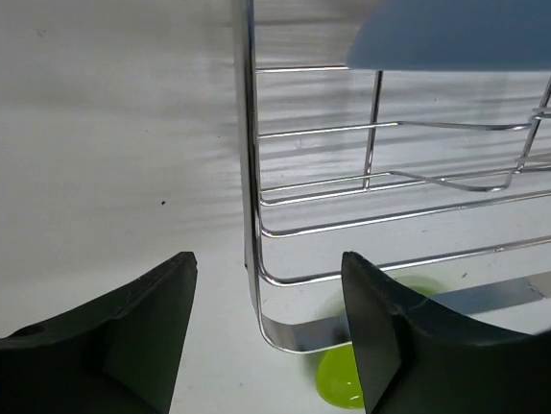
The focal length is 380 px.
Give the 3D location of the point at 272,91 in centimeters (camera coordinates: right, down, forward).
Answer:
(-0.2, -6.1, 20.0)

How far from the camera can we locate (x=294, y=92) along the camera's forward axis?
8.00 inches

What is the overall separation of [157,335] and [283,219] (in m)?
0.150

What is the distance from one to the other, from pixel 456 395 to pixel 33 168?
0.207m

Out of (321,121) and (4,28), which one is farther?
(321,121)

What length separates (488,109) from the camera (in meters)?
0.239

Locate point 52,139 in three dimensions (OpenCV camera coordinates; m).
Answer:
(-0.109, -0.033, 0.185)

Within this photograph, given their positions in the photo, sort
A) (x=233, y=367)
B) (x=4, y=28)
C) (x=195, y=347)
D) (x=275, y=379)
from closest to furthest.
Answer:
(x=4, y=28)
(x=195, y=347)
(x=233, y=367)
(x=275, y=379)

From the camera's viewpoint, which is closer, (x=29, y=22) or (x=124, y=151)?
(x=29, y=22)

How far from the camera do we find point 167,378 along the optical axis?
0.110 m

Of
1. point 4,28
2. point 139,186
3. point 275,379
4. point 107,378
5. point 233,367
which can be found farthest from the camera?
point 275,379

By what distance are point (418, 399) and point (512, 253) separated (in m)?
0.320

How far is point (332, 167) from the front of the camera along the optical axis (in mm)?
234

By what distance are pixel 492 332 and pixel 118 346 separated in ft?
0.242

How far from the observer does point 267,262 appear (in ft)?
0.857

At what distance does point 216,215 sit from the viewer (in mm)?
231

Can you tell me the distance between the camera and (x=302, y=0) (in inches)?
7.12

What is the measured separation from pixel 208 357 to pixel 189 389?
0.138 ft

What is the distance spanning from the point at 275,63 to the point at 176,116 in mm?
57

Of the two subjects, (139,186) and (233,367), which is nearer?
(139,186)

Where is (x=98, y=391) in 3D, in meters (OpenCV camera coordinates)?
(-0.034, 0.035, 0.070)

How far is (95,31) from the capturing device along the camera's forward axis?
0.167 m

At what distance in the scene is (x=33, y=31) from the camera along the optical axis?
16.1cm
